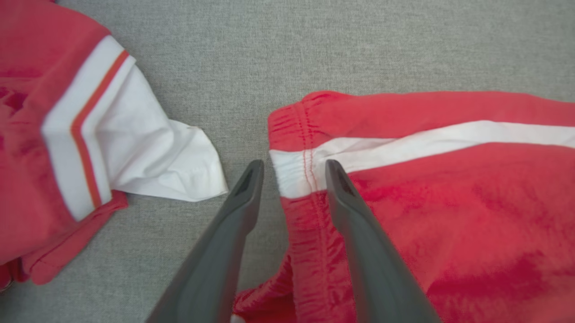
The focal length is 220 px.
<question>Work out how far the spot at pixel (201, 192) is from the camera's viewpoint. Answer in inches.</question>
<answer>5 in</answer>
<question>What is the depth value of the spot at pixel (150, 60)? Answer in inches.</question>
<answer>6 in</answer>
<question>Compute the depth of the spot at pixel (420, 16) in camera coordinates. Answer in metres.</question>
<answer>0.15 m</answer>
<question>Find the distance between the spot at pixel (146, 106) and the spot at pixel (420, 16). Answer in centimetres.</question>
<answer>18 cm</answer>
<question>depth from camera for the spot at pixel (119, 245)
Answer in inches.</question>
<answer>5 in</answer>
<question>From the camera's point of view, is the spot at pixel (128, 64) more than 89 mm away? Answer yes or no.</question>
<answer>yes</answer>
